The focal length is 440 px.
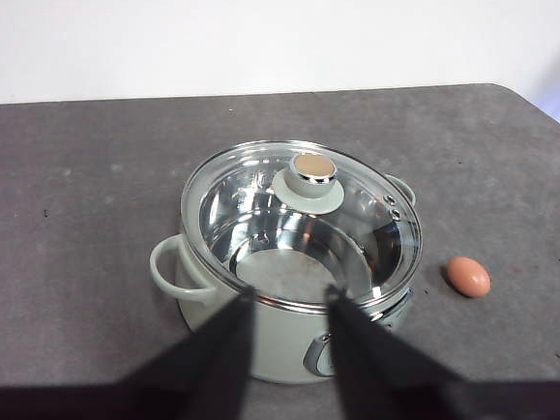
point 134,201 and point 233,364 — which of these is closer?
point 233,364

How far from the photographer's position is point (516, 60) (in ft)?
3.59

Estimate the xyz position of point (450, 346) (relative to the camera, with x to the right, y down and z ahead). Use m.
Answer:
(0.195, 0.157, 0.501)

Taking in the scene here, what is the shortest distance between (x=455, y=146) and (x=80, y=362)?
2.371 feet

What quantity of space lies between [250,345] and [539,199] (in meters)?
0.78

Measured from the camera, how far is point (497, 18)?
0.97 meters

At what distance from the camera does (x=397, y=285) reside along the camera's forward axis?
1.270 feet

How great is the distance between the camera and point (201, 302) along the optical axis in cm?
37.4

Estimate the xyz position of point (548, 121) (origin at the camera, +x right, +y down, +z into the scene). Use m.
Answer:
(0.617, -0.203, 0.999)

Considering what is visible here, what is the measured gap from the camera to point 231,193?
1.557 feet

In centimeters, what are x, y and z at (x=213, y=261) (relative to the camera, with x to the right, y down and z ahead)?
(-5.6, 4.3, 36.9)

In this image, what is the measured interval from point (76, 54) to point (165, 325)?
1.604 feet

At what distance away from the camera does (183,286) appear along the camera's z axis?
415mm

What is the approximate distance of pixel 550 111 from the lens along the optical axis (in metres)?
1.30

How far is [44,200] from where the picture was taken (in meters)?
0.57

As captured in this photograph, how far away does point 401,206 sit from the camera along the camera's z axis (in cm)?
46.4

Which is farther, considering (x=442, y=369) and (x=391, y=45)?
(x=391, y=45)

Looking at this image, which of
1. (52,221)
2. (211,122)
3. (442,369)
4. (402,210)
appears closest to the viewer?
(442,369)

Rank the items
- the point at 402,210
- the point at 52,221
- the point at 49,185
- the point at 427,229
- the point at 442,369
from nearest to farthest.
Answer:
the point at 442,369
the point at 402,210
the point at 52,221
the point at 49,185
the point at 427,229

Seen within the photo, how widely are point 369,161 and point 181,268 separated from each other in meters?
0.46

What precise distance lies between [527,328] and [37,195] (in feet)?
2.11

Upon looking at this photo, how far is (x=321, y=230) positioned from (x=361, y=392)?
17.09 inches

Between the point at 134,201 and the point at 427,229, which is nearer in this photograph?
the point at 134,201
